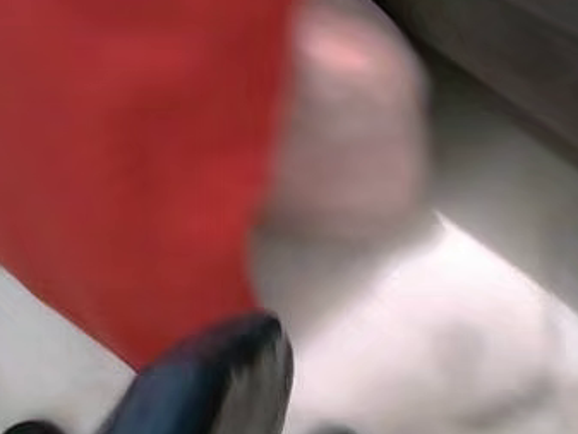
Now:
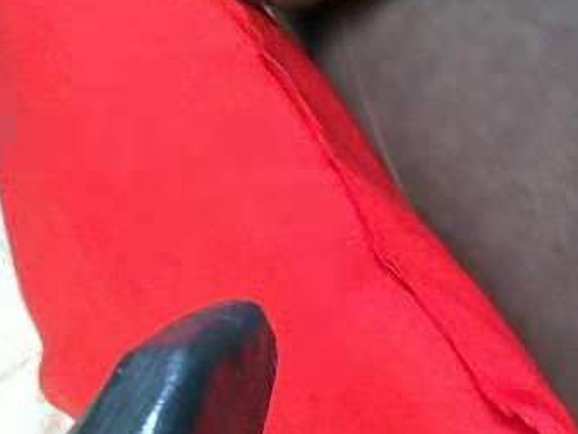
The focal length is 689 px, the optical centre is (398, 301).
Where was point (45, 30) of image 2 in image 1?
out of view
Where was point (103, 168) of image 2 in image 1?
out of view
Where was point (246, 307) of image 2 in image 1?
on the gripper
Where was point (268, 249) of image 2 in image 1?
out of view
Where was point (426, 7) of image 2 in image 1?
out of view
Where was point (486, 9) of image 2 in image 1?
out of view
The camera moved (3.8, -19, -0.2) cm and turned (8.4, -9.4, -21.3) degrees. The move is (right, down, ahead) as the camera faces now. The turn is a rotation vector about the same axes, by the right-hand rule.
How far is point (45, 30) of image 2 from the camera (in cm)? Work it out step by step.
Same point in image 1: out of view, so can't triangulate
Depth ~ 28.7 cm
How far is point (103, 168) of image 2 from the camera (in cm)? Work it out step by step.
Same point in image 1: out of view, so can't triangulate
Depth ~ 26.7 cm
